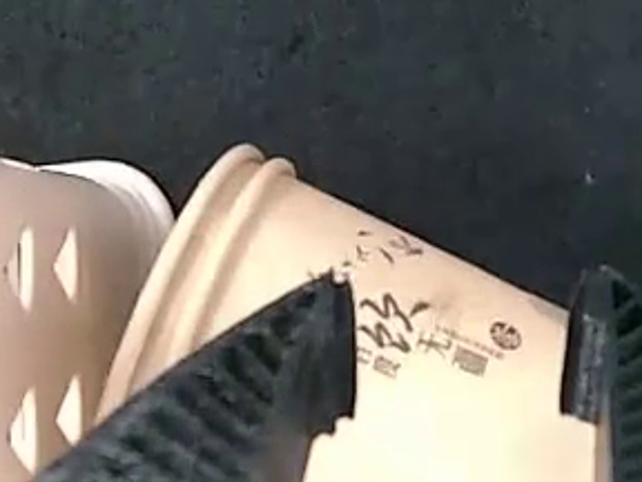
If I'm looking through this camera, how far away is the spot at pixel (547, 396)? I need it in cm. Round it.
around 17 cm
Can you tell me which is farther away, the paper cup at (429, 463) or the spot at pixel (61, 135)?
the spot at pixel (61, 135)
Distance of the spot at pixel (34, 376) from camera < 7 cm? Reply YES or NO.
NO
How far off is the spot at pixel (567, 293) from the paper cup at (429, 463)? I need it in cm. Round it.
around 6 cm
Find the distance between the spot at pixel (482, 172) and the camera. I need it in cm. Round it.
around 21 cm
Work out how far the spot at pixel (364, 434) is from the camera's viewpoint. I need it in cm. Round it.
around 17 cm
